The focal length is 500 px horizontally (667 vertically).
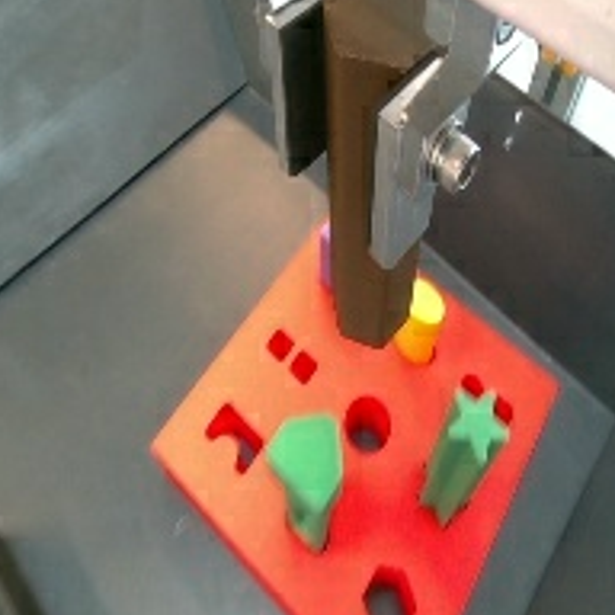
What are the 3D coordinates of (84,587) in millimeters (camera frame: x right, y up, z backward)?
(-170, -161, -393)

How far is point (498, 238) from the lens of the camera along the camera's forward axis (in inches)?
17.31

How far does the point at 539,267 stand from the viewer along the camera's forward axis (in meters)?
0.42

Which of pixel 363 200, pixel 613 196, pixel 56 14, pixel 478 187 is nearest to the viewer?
pixel 363 200

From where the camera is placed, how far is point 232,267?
0.51 metres

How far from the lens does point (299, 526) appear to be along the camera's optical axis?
344mm

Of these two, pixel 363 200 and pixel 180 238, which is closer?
pixel 363 200

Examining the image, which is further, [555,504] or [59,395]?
[59,395]

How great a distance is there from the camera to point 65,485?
425 millimetres

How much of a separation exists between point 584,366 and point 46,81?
55.9 centimetres

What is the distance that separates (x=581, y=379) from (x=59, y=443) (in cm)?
46.7

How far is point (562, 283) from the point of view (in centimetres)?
41.5

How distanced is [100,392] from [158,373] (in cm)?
5.2

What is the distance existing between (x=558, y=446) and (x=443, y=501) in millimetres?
156

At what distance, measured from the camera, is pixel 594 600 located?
34.4 cm

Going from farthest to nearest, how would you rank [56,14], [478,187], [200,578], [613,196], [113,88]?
1. [113,88]
2. [56,14]
3. [478,187]
4. [200,578]
5. [613,196]

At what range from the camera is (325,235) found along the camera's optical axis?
405 millimetres

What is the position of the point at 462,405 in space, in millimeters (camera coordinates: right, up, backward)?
(89, -42, -284)

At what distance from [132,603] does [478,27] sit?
39.7 centimetres

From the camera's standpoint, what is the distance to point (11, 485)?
0.43 meters

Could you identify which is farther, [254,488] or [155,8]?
[155,8]

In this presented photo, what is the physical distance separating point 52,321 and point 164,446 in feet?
0.61

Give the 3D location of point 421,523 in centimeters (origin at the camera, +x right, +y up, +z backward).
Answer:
(8.1, -11.6, -35.7)
